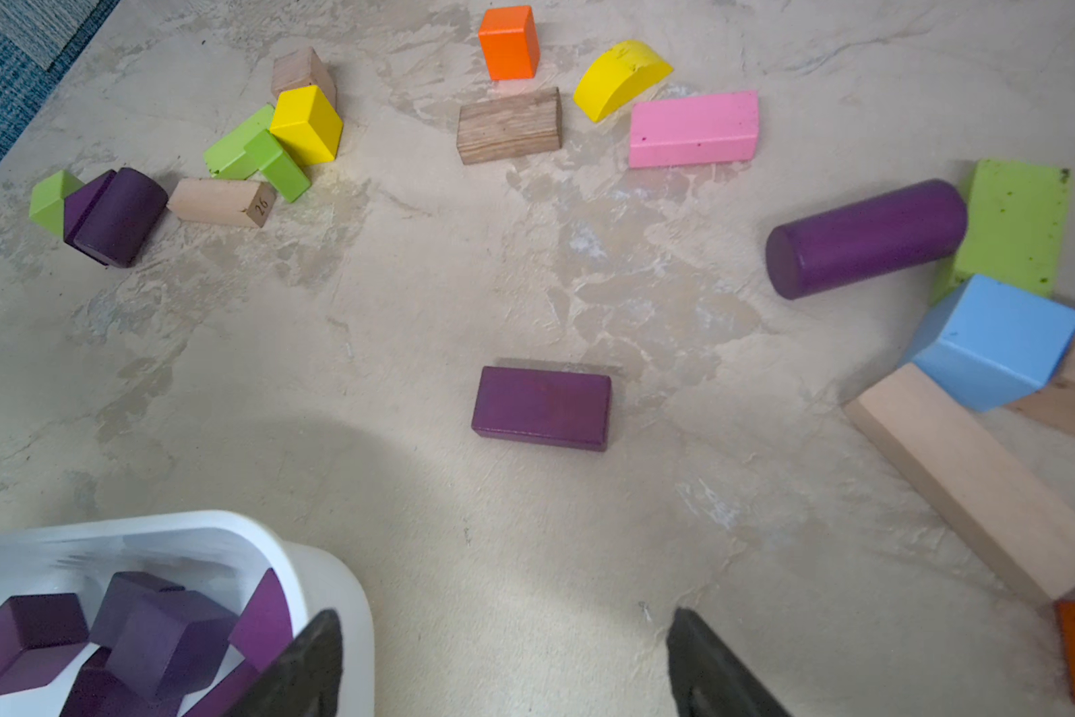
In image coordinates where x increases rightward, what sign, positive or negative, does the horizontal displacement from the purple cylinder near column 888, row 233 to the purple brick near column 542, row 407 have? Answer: negative
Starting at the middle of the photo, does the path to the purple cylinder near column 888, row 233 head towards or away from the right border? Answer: towards
